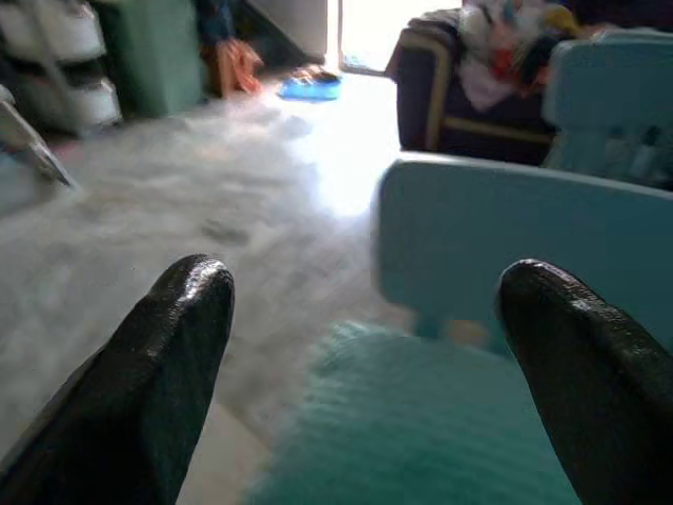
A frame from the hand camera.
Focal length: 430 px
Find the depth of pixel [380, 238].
about 52.3 cm
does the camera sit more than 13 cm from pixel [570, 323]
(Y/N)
N
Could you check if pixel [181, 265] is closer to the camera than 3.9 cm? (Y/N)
N
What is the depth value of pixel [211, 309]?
about 8.7 cm
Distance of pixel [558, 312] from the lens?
about 8.0 cm
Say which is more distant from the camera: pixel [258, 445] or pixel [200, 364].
pixel [258, 445]
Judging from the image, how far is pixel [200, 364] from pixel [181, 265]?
about 2.4 cm
